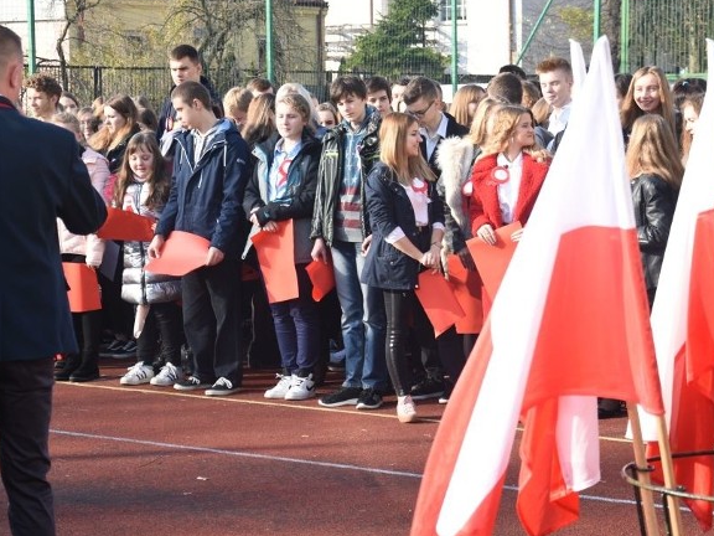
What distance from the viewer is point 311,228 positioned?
9.37 m

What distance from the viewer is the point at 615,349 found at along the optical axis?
369cm

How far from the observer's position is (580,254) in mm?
3702

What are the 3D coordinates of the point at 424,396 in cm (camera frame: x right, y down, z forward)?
(46, 88, 936)

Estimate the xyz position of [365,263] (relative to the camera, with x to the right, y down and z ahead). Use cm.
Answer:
(5, -3, 876)

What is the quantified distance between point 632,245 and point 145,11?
22736mm

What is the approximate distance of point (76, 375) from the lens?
33.9 ft

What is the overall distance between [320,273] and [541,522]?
5.37 m

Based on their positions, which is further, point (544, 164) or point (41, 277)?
point (544, 164)

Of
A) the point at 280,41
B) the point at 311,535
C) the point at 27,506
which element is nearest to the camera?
the point at 27,506

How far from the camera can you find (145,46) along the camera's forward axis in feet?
75.3

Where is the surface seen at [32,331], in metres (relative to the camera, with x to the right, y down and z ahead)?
(-1.10, 0.22, 4.68)

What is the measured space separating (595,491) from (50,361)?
3121 millimetres

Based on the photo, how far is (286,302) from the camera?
9548 millimetres

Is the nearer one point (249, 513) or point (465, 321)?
point (249, 513)

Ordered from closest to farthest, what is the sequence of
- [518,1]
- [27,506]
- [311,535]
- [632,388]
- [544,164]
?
[632,388], [27,506], [311,535], [544,164], [518,1]

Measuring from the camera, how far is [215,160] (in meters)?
9.35

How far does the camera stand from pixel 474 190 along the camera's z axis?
8531 mm

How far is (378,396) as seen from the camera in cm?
901

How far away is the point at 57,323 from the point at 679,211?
7.09 ft

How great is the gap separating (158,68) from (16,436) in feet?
43.5

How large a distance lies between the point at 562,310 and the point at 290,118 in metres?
5.72

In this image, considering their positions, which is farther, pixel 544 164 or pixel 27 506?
pixel 544 164
